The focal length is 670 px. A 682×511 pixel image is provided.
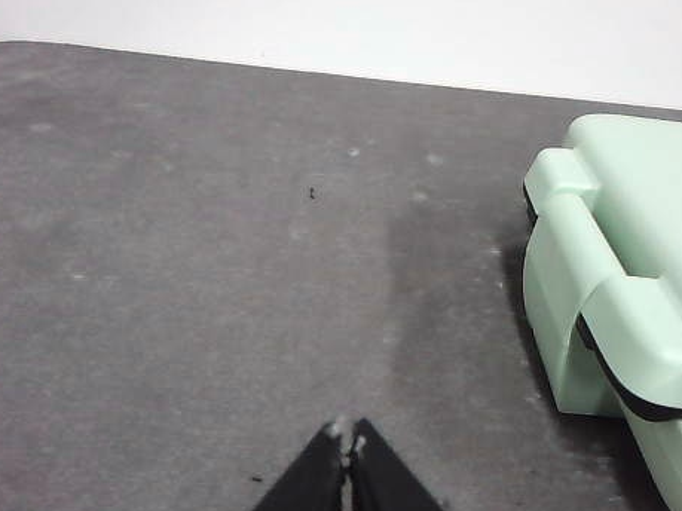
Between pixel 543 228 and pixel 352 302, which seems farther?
pixel 352 302

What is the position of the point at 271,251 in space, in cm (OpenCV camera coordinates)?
(-4.1, -0.2, 39.5)

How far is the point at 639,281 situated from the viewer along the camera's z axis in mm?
244

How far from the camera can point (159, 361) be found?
0.998ft

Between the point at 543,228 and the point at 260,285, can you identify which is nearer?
the point at 543,228

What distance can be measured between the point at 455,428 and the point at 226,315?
0.127 metres

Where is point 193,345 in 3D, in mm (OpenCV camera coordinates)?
(-69, 42, 316)

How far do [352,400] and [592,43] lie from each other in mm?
540

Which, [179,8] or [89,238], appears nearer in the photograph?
[89,238]

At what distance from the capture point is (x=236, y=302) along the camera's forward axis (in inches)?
13.71

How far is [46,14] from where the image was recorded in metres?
0.681

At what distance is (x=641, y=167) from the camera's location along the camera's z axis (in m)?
0.315

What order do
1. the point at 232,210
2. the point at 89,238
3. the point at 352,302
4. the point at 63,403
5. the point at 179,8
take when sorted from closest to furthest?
1. the point at 63,403
2. the point at 352,302
3. the point at 89,238
4. the point at 232,210
5. the point at 179,8

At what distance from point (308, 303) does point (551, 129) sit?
361mm

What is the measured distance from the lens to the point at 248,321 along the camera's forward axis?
1.101ft

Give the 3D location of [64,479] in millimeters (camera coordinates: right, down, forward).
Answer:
(-101, 82, 246)

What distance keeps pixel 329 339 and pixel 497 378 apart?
0.270ft

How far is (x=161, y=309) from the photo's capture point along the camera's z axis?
33.7 centimetres

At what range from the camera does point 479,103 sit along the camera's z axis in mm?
658

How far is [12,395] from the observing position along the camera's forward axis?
278mm

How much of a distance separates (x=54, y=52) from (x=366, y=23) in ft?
1.015

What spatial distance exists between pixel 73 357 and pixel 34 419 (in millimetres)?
39

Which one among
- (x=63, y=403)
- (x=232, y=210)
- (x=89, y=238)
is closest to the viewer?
(x=63, y=403)
